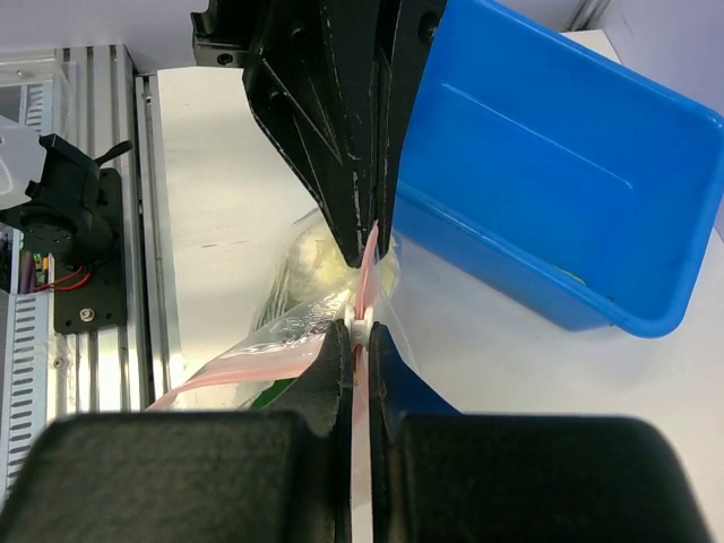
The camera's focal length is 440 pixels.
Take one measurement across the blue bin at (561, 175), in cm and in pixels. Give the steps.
Real span ≈ 30.0 cm
Edge pixels: (500, 290), (613, 63)
Apparent span = √((613 - 500)² + (290 - 63)²) = 254 px
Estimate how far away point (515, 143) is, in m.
0.615
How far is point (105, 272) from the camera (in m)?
0.482
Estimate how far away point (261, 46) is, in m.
0.149
